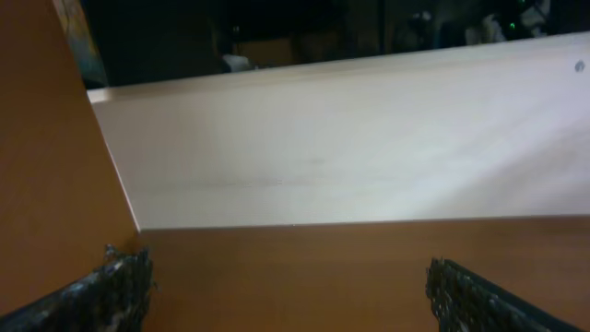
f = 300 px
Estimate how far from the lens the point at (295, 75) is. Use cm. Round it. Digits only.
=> 66
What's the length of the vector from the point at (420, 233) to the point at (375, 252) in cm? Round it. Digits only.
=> 13
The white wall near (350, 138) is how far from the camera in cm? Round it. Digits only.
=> 69
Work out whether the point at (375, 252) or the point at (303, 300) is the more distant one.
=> point at (375, 252)
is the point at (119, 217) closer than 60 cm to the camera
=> nope
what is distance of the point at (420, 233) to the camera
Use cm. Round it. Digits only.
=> 69
